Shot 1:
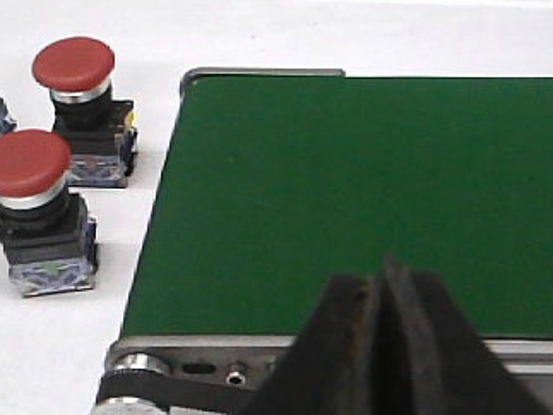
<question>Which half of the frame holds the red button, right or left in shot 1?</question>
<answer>Left</answer>
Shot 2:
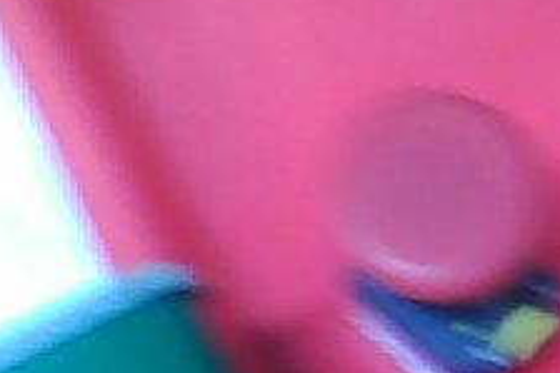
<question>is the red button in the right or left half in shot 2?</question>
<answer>Right</answer>
